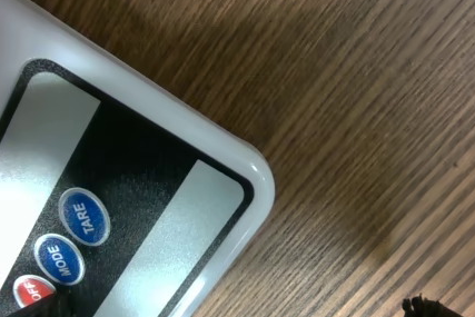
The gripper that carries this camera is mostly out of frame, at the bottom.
Looking at the image, how far left or right of the fingertips is the scale at pixel (75, 187)?
Answer: 1.5 inches to the left or so.
Quick one: in the hand's frame, is the scale at pixel (75, 187) up or down from the tool line, and how far?
Answer: 1.4 inches up relative to the gripper axis.
